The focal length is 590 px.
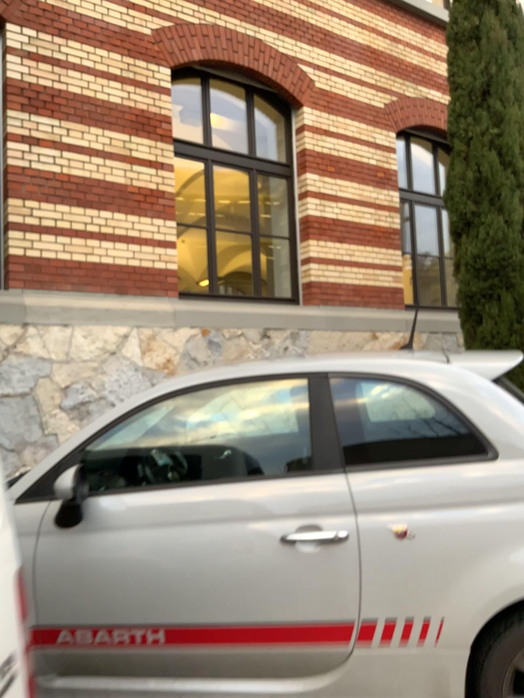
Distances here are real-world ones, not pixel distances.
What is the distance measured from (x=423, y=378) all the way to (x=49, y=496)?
155 centimetres

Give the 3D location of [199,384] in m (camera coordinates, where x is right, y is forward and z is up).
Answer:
(-0.25, 2.40, -0.18)

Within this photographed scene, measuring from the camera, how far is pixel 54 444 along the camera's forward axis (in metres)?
4.87

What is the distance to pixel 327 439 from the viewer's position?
237 centimetres

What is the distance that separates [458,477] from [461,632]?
502 mm

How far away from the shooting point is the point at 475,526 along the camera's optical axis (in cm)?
199

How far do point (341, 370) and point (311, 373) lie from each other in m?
0.12

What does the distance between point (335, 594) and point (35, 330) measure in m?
3.70

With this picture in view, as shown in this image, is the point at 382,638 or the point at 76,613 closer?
the point at 382,638

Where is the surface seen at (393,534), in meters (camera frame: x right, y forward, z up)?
(0.45, 2.02, -0.66)

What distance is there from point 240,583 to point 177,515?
0.33 meters

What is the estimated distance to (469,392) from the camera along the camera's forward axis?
219 centimetres

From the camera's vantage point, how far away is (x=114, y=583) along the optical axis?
2166mm

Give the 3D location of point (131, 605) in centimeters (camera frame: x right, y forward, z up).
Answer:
(-48, 215, -97)

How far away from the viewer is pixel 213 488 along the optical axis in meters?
2.18

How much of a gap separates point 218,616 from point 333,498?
0.58m

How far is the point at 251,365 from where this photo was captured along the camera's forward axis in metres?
2.41

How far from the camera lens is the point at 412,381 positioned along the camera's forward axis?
2250 mm

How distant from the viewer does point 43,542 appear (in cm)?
226
